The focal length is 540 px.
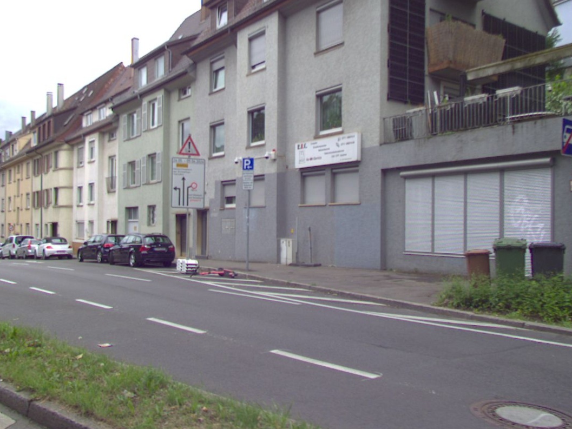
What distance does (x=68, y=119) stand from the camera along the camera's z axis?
46.5 metres

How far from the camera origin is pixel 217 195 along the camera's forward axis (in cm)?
2477

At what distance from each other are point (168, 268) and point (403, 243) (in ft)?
34.6

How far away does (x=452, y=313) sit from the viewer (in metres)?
9.57

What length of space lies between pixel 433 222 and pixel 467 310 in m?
6.32

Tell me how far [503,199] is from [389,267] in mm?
4171

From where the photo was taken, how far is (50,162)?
4492 centimetres

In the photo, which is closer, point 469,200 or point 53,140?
point 469,200

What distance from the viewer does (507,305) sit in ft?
31.2

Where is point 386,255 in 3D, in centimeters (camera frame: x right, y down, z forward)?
(310, 125, 1716)

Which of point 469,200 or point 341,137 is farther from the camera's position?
point 341,137

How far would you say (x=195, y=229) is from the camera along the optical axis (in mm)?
26572

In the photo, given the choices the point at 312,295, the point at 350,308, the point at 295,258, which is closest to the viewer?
the point at 350,308

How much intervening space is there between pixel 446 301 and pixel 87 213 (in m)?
33.2

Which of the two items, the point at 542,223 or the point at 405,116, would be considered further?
the point at 405,116

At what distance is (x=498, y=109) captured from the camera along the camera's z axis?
14.3m

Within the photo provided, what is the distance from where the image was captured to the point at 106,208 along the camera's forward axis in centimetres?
3642

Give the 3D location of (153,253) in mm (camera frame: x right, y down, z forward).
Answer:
(-5394, 1534, 21589)

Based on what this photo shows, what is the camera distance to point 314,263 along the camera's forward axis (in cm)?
1960

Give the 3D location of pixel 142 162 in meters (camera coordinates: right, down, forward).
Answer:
(-8.30, -2.90, 30.62)

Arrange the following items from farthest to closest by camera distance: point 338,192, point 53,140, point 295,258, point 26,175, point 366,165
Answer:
point 26,175 → point 53,140 → point 295,258 → point 338,192 → point 366,165

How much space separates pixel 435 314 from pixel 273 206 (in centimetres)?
1164

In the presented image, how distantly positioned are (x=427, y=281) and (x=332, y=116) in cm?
748
